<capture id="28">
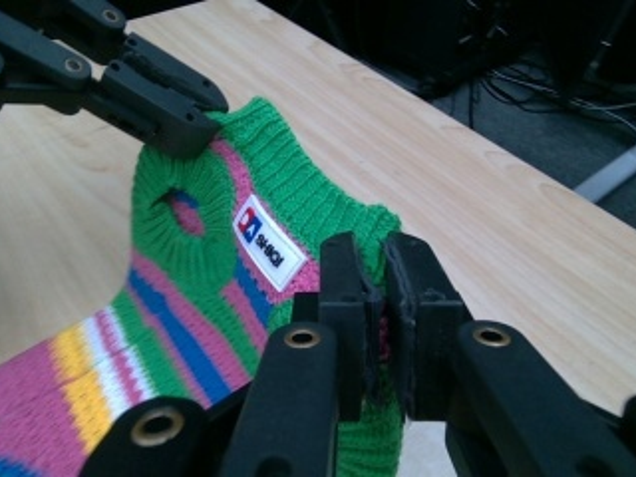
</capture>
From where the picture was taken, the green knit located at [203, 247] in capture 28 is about 18 cm away.
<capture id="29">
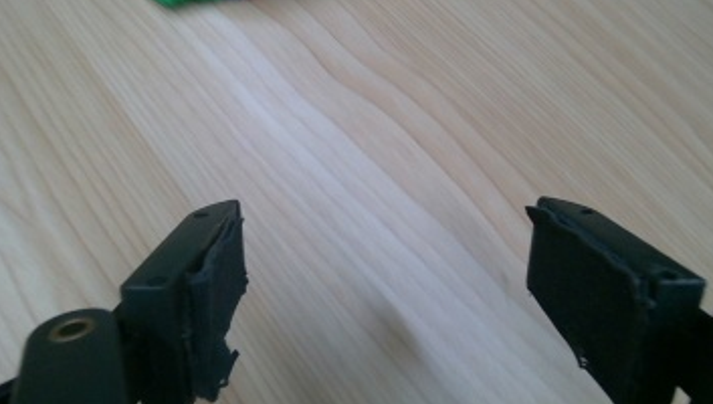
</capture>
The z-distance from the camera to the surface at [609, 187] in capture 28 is 112 cm.
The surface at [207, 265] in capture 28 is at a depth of 18 cm.
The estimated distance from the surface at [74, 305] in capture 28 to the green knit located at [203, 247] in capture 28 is 10 cm.
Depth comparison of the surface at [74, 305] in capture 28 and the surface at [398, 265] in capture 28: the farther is the surface at [74, 305] in capture 28.
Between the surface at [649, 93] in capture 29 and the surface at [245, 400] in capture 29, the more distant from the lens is the surface at [649, 93] in capture 29.
